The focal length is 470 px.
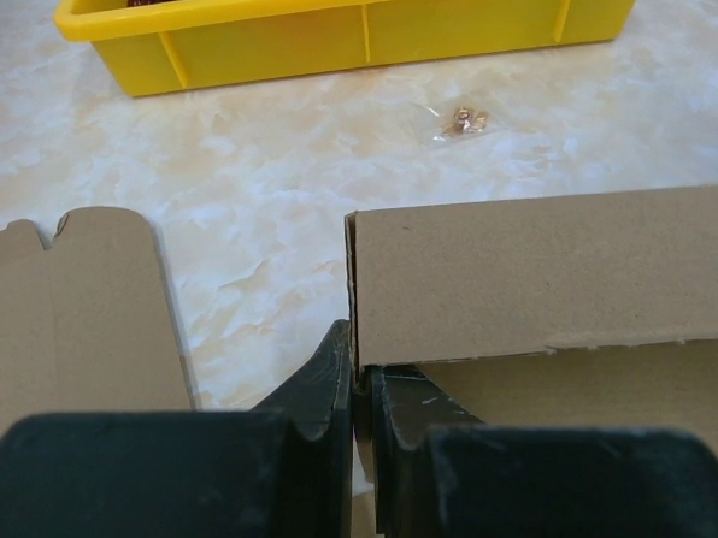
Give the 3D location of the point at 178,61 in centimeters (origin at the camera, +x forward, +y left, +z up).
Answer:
(30.0, 11.5, 13.3)

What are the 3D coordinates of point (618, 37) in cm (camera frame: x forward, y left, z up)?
(31.8, -17.7, 15.8)

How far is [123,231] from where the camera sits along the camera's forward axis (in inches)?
9.84

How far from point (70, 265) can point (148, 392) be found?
8.9cm

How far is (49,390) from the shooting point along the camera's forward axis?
7.85 inches

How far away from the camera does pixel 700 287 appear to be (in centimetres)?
10.2

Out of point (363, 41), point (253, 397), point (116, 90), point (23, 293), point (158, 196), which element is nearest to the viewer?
point (253, 397)

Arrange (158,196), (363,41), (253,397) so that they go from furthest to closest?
(363,41) → (158,196) → (253,397)

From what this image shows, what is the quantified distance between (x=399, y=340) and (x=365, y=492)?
1.94 inches

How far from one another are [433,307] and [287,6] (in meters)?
0.236

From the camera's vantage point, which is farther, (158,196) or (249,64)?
(249,64)

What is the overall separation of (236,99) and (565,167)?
214mm

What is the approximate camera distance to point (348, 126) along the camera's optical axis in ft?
0.956

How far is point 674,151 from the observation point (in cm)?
25.6

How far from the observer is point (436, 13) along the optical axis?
0.286m

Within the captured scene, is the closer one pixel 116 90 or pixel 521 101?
pixel 521 101

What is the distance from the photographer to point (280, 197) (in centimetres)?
26.3

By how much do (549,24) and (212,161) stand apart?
0.230 meters

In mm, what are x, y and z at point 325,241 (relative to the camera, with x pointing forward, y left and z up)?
(243, 17, 14)

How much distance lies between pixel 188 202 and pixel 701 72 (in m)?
0.323

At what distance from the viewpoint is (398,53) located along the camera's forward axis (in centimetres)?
31.0

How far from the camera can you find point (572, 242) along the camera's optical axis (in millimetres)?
113

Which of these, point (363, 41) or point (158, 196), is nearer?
point (158, 196)
